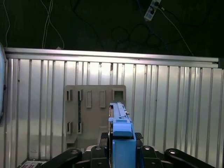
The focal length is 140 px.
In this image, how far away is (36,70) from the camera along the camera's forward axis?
474mm

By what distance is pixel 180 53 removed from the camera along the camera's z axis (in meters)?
1.35

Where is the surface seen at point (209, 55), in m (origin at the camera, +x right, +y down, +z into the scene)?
(0.980, -0.302, 1.364)

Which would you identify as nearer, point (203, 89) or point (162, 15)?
point (203, 89)

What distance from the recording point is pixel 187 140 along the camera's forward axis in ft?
1.62

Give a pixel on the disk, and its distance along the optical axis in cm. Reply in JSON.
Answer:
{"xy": [120, 129], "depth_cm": 12.9}

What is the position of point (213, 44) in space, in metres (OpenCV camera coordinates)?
(1.016, -0.409, 1.360)

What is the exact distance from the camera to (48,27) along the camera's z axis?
1.30 metres

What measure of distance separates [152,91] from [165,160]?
395 millimetres

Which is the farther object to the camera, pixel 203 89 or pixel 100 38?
pixel 100 38

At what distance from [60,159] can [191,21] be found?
1.63 m

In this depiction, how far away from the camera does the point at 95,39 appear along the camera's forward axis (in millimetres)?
1313

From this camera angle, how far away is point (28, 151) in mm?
480

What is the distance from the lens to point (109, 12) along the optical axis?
130.5cm

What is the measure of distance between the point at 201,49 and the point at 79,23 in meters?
1.21

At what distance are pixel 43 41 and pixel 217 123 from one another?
1.41 metres

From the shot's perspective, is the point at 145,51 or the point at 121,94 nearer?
the point at 121,94

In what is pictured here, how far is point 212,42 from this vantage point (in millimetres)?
1359
